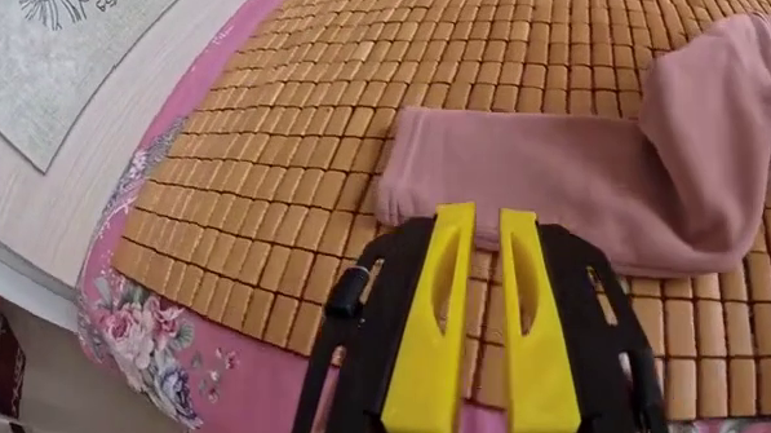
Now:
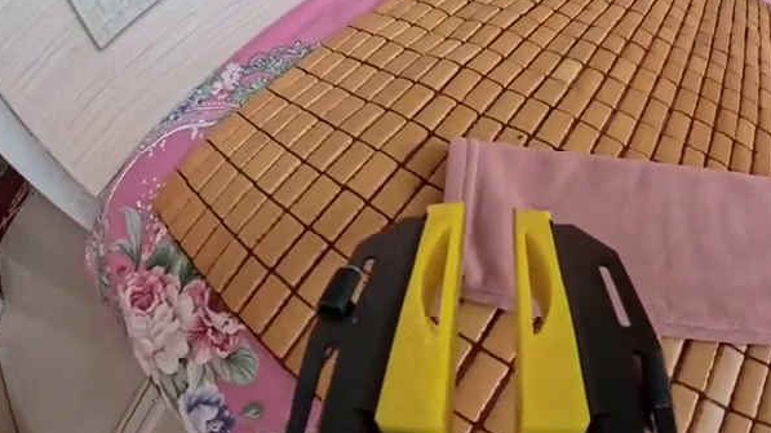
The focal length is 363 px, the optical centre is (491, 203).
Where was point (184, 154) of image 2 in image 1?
[124, 225]
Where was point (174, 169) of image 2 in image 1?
[121, 238]
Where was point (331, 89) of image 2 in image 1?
[206, 137]
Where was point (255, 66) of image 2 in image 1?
[154, 146]
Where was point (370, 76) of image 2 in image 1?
[229, 117]
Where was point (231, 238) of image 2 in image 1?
[164, 257]
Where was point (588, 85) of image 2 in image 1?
[379, 54]
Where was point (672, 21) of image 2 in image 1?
out of view
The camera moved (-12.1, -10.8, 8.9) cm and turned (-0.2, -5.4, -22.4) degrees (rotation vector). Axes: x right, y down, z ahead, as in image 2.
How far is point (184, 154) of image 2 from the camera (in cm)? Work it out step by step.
Same point in image 1: (124, 225)
Lens distortion: too large to triangulate
Depth ≈ 29.4 cm
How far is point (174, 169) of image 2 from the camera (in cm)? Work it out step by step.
Same point in image 1: (121, 238)
Lens distortion: too large to triangulate
Depth ≈ 28.4 cm
